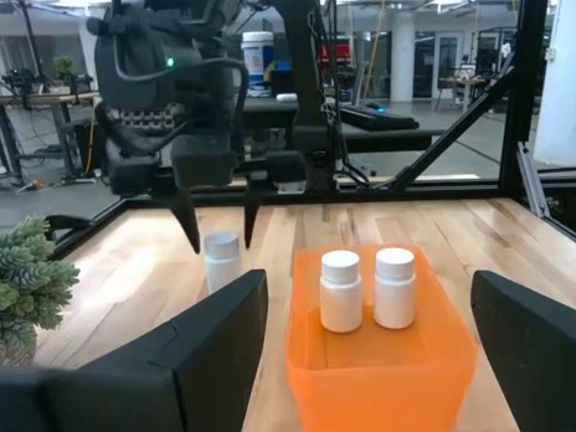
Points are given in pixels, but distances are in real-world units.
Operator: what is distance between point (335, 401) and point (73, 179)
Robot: The distance is about 404.0 cm.
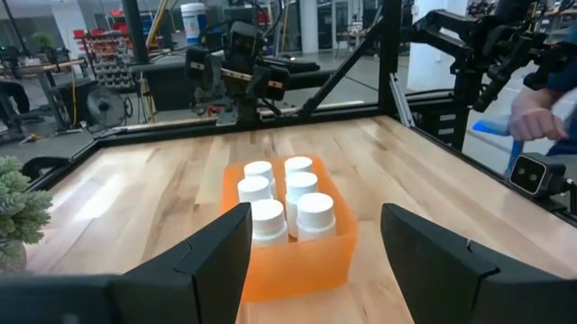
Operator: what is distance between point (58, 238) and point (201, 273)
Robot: The distance is about 45.4 cm.
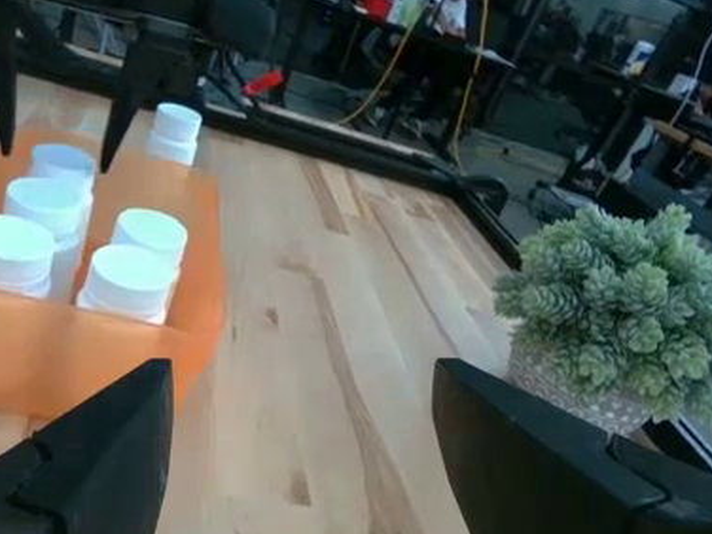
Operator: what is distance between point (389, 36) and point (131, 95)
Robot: The distance is about 347.5 cm.
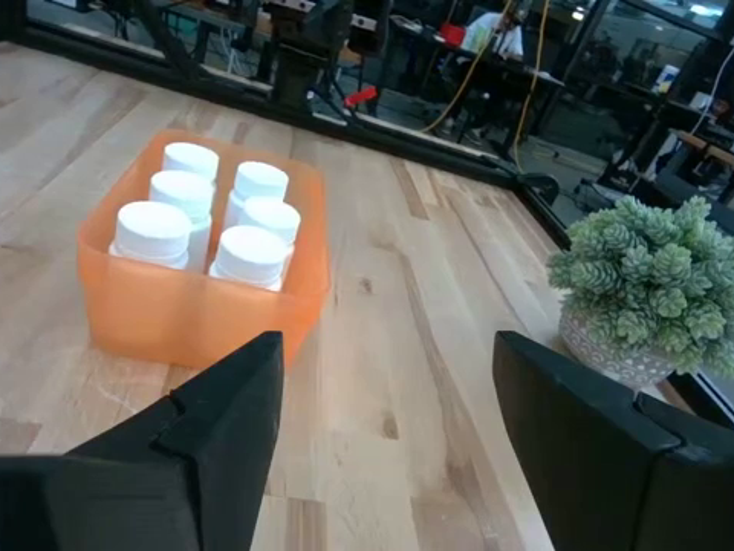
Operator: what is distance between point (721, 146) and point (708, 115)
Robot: The distance is about 37.5 cm.
